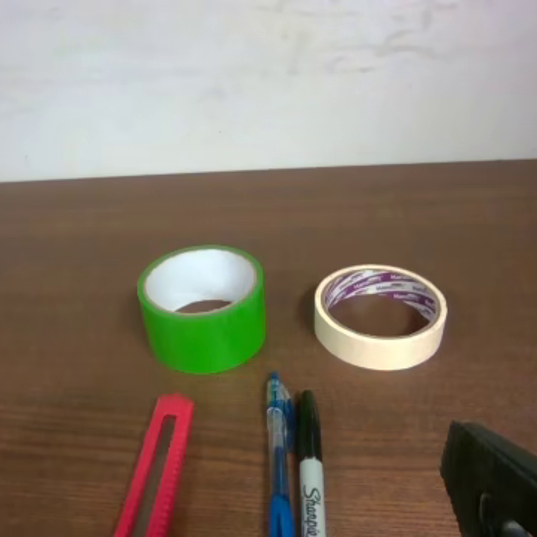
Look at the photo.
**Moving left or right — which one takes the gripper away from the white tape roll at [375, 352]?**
Left

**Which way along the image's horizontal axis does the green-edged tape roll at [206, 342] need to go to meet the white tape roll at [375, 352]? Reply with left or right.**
Right

